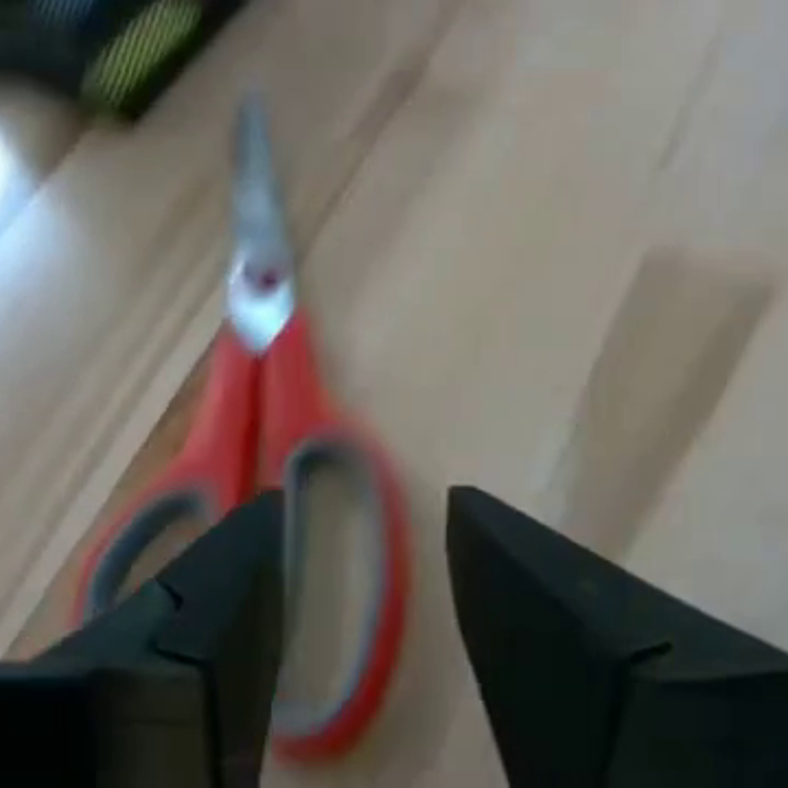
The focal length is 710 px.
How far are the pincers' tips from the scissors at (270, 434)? Roughly 2.6in.
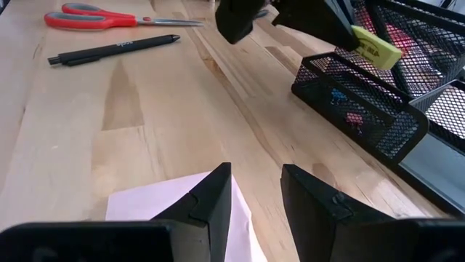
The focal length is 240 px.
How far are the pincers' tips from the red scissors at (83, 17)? Roughly 12.6in.
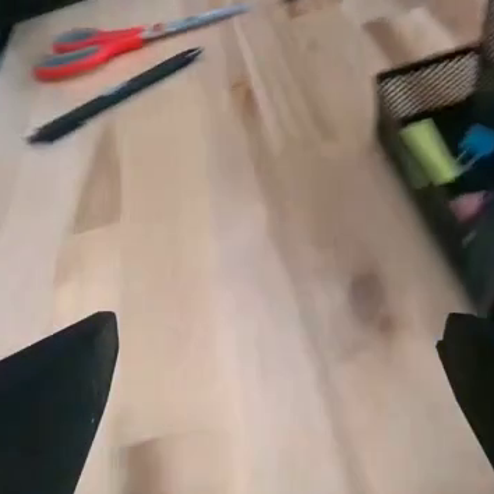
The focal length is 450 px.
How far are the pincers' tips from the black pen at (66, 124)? Roughly 11.1in.
